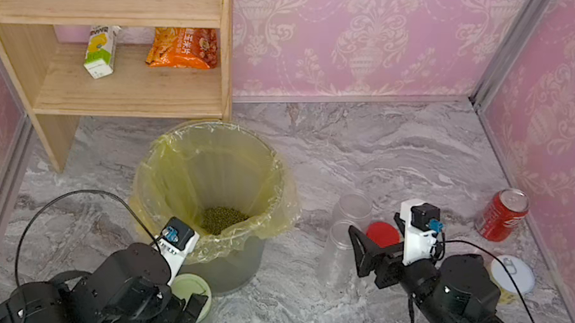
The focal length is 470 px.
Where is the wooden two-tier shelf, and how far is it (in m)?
(83, 35), 0.990 m
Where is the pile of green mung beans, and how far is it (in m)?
(217, 218), 0.986 m
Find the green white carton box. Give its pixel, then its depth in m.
(99, 61), 0.945 m
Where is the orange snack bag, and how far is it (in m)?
(172, 48), 0.966 m
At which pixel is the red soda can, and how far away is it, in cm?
(506, 208), 90.1 cm
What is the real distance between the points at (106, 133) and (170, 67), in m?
0.29
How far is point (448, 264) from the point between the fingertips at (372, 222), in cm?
18.9
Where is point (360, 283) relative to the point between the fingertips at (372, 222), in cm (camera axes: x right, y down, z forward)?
1.6, 14.1, 13.1
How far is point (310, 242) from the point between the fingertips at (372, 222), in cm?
21.3
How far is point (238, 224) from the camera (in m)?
0.71
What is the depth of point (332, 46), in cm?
113.1
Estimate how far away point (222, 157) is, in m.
0.87
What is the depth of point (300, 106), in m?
1.22
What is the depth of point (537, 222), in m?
1.05
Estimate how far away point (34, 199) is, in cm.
104.8
